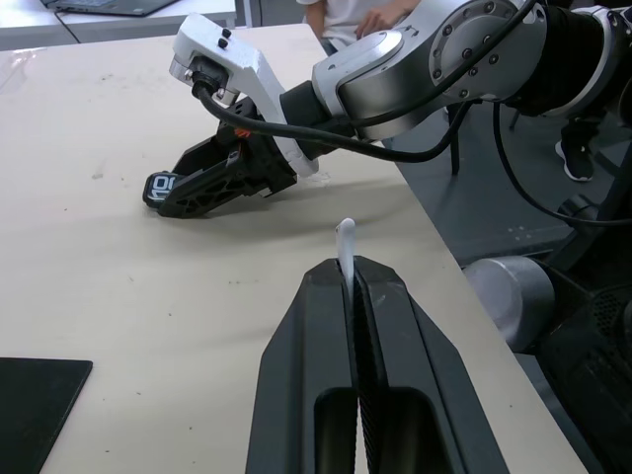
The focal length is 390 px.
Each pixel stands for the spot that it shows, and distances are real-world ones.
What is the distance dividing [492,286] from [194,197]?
307 mm

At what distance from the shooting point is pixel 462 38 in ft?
0.705

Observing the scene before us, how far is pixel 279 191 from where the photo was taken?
283 mm

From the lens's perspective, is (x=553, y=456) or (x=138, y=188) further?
(x=138, y=188)

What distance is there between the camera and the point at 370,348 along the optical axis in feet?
0.222

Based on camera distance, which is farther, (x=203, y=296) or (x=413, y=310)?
(x=203, y=296)

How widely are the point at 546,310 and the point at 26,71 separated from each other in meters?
0.715

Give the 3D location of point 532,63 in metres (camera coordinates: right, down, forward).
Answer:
(0.133, -0.106, 0.236)

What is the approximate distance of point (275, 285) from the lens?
9.62 inches

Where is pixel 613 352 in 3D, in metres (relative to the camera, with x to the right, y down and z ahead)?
(0.220, 0.085, 0.284)

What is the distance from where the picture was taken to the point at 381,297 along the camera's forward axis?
2.94 inches

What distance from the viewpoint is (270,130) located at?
0.203m

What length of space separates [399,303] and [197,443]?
15.1 centimetres

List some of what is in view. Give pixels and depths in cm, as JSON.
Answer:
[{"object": "white strap", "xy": [345, 245], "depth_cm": 9.2}]

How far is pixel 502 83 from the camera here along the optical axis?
24.0cm

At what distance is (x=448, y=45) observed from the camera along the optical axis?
21.7cm

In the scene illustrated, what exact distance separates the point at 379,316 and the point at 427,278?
18.6cm
